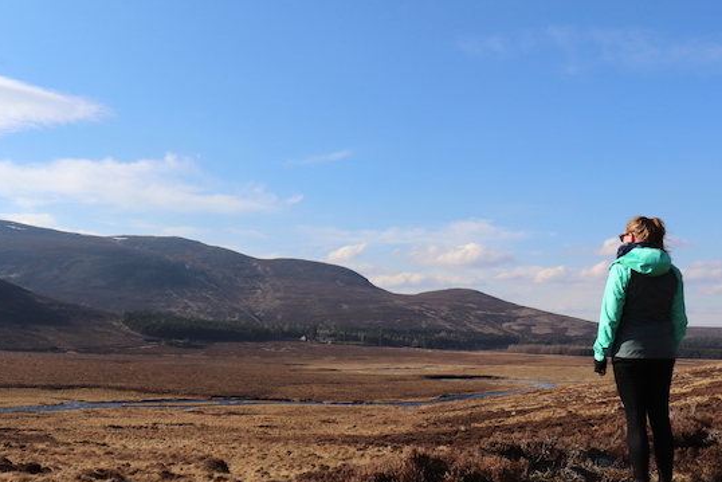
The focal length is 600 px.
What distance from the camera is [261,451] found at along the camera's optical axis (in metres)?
28.9

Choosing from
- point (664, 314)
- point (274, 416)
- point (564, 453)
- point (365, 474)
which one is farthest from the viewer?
point (274, 416)

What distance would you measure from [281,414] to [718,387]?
1308 inches

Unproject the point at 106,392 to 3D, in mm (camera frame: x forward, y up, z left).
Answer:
(73568, -18858, 31620)

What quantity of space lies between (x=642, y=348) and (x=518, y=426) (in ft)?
96.5

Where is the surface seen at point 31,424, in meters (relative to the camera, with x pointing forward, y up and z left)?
(41.50, -12.98, 23.24)

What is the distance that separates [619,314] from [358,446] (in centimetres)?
2499

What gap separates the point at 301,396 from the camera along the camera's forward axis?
75557 mm

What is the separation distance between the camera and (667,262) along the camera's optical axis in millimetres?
6257

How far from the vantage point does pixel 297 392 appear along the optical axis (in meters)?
79.7

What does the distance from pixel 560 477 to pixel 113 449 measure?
89.4 ft

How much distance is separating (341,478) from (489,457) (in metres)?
2.15

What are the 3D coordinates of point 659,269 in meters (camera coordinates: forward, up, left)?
(6.25, -0.28, -2.97)

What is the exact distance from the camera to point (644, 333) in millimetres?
6281

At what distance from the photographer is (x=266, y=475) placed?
73.5 feet

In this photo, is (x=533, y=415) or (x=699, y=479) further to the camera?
(x=533, y=415)

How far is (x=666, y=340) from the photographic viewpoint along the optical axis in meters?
6.28

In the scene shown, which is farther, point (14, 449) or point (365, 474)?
point (14, 449)

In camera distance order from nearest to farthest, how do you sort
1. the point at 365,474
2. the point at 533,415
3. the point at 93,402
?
the point at 365,474
the point at 533,415
the point at 93,402

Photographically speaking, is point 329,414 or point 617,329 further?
point 329,414

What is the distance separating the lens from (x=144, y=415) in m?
50.5

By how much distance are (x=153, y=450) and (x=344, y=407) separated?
35544 mm

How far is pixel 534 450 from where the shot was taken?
955cm
